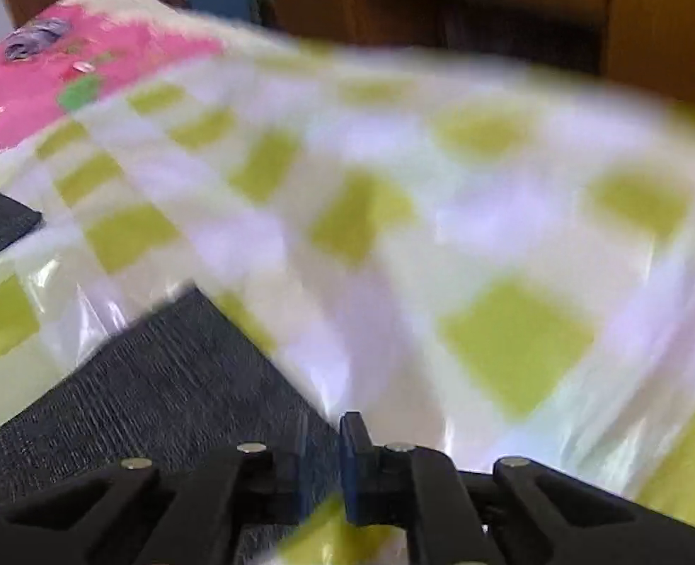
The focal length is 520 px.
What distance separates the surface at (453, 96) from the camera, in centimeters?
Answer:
33.1 cm
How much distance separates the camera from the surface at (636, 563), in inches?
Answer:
2.1 in
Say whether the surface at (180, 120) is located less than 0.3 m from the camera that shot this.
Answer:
nope
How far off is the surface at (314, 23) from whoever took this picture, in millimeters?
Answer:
1187 mm
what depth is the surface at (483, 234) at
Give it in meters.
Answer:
0.240 m
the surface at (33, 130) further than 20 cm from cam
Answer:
yep
